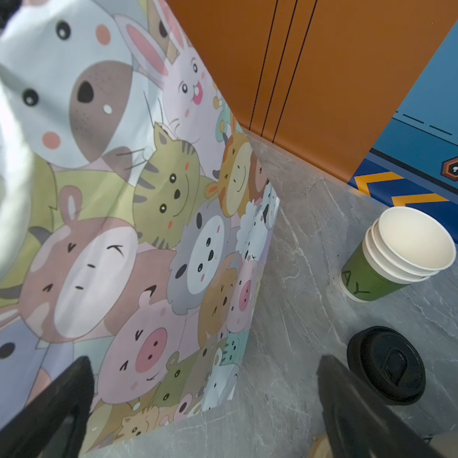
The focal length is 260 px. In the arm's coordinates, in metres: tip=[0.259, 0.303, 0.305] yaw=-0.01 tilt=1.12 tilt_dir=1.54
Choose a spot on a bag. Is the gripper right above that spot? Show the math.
Bag: pixel (143, 218)
Spot straight below the gripper: (199, 407)
Error right in the picture ≈ -0.034 m
Error up in the picture ≈ 0.067 m
Picture right, in the arm's axes = (cos(yaw), sin(yaw)) = (cos(-0.01), sin(-0.01)) = (1.000, -0.010)
Picture up, in the arm's axes = (-sin(yaw), cos(yaw)) = (0.010, 1.000)
Move = error right · picture right + error up · picture up = -0.034 · (1.000, -0.010) + 0.067 · (0.010, 1.000) = (-0.033, 0.067) m
Target = tip + move = (0.259, 0.303) + (-0.033, 0.067) = (0.226, 0.370) m
Length of the move = √((-0.033)² + 0.067²) = 0.075 m
Lined up (within 0.02 m)? 0.075 ≥ 0.02, so no
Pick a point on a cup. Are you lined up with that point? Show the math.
Cup: pixel (408, 244)
Spot straight below the gripper: (199, 407)
Error right in the picture ≈ 0.282 m
Error up in the picture ≈ 0.177 m
Picture right, in the arm's axes = (cos(yaw), sin(yaw)) = (cos(-0.01), sin(-0.01)) = (1.000, -0.010)
Picture up, in the arm's axes = (-sin(yaw), cos(yaw)) = (0.010, 1.000)
Move = error right · picture right + error up · picture up = 0.282 · (1.000, -0.010) + 0.177 · (0.010, 1.000) = (0.284, 0.174) m
Target = tip + move = (0.259, 0.303) + (0.284, 0.174) = (0.543, 0.477) m
Length of the move = √(0.284² + 0.174²) = 0.333 m
Lined up (within 0.02 m)? 0.333 ≥ 0.02, so no
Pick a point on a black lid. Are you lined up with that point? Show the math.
Black lid: pixel (383, 357)
Spot straight below the gripper: (199, 407)
Error right in the picture ≈ 0.243 m
Error up in the picture ≈ 0.059 m
Picture right, in the arm's axes = (cos(yaw), sin(yaw)) = (cos(-0.01), sin(-0.01)) = (1.000, -0.010)
Picture up, in the arm's axes = (-sin(yaw), cos(yaw)) = (0.010, 1.000)
Move = error right · picture right + error up · picture up = 0.243 · (1.000, -0.010) + 0.059 · (0.010, 1.000) = (0.244, 0.057) m
Target = tip + move = (0.259, 0.303) + (0.244, 0.057) = (0.503, 0.360) m
Length of the move = √(0.244² + 0.057²) = 0.251 m
Lined up (within 0.02 m)? 0.251 ≥ 0.02, so no
